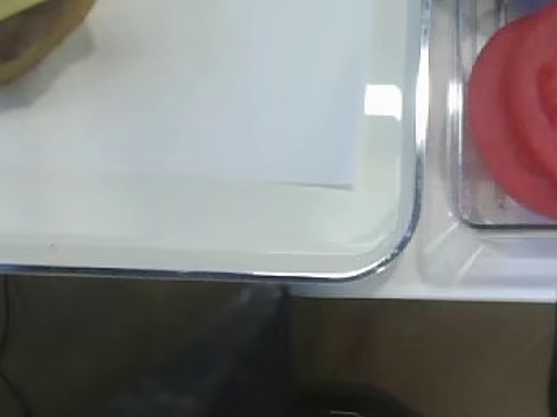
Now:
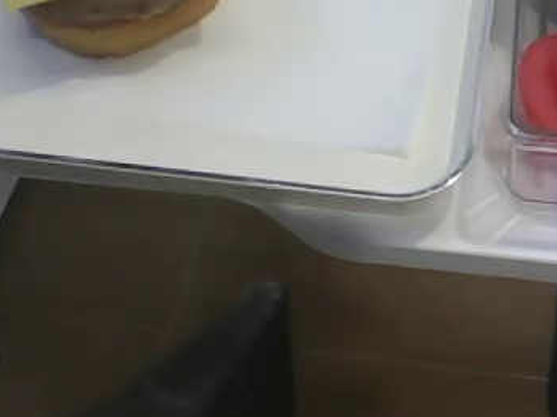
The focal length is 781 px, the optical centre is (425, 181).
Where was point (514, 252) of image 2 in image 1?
[479, 295]
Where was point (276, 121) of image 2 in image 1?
[201, 154]
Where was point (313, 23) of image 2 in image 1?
[221, 3]
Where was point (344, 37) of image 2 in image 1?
[261, 21]
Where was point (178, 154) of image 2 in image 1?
[100, 214]
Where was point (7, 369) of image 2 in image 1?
hidden
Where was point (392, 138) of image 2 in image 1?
[334, 164]
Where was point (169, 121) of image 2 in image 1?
[81, 168]
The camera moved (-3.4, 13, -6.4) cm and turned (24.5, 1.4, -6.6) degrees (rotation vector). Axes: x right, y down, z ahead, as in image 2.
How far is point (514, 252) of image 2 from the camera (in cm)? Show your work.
Match in image 1: (479, 295)
Lens distortion: small
With the camera's turn undone = (479, 295) rotated by (-24.5, -1.4, 6.6) degrees = (430, 689)
Disparity in y = 689 - 252 = 437 px
Pixels from centre = 689 - 181 = 508 px
Depth = (focal length * move down - pixels from centre * move ahead) / disparity = (781 * 13 - 508 * (-6.4)) / 437 = (10153 - (-3251.2)) / 437 = 13404.2 / 437 = 30.7 cm
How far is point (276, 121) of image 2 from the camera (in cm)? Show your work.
Match in image 1: (201, 154)
Lens distortion: small
With the camera's turn undone = (201, 154) rotated by (-24.5, -1.4, 6.6) degrees = (147, 475)
Disparity in y = 475 - 121 = 354 px
Pixels from centre = 475 - 181 = 294 px
Depth = (focal length * move down - pixels from centre * move ahead) / disparity = (781 * 13 - 294 * (-6.4)) / 354 = (10153 - (-1881.6)) / 354 = 12034.6 / 354 = 34.0 cm
